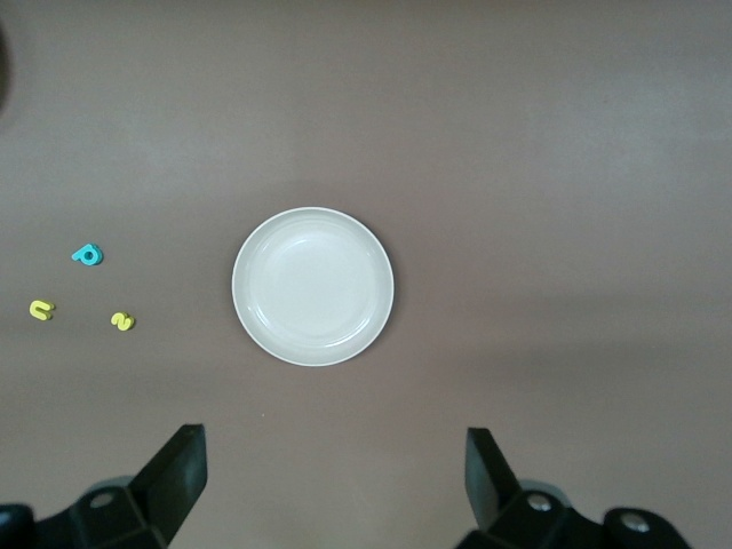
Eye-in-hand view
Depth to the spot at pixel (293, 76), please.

Its depth is about 52.8 cm.

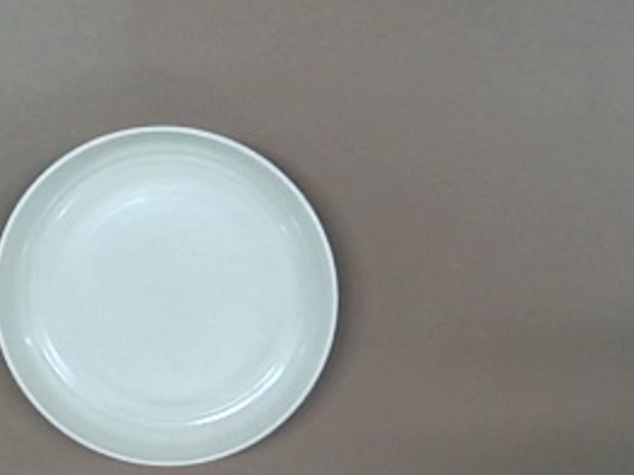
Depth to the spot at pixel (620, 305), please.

Its depth is about 56.5 cm.

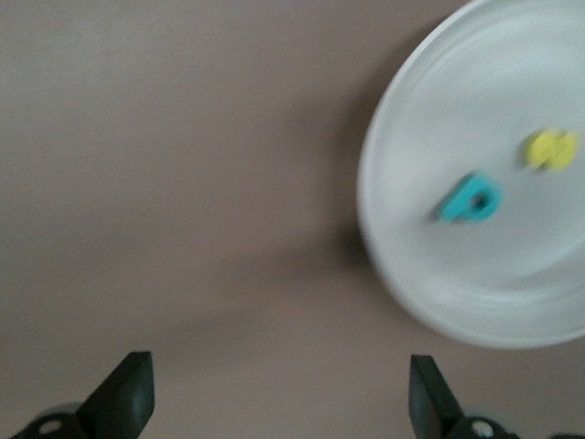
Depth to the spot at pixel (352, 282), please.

Its depth is about 26.9 cm.

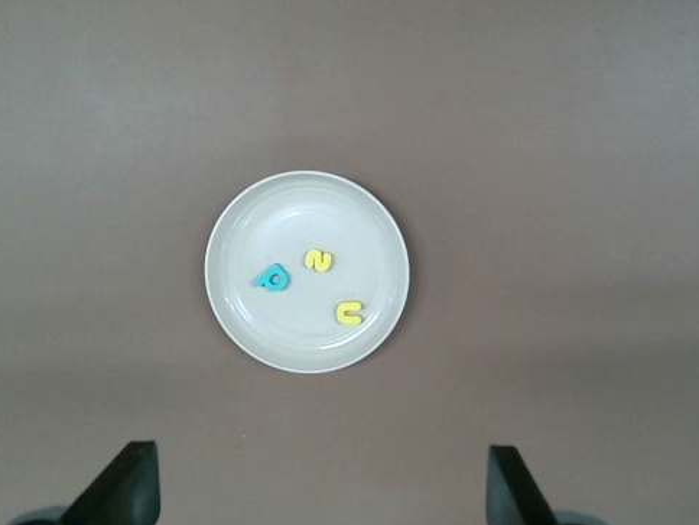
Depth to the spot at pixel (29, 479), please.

Its depth is about 63.4 cm.

